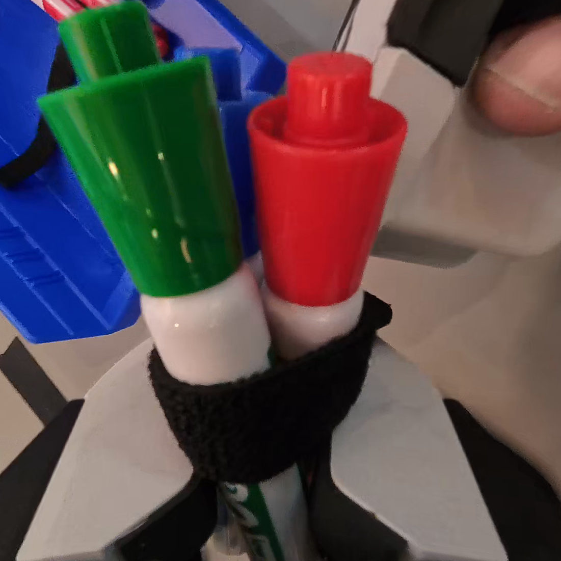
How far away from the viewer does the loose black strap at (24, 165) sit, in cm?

about 33.8 cm

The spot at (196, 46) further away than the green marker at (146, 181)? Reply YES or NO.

YES

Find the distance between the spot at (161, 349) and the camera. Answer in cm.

about 5.9 cm

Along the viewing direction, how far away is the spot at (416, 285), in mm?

about 250 mm

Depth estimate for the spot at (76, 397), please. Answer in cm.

about 47.1 cm

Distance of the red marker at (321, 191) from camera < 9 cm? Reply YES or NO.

YES

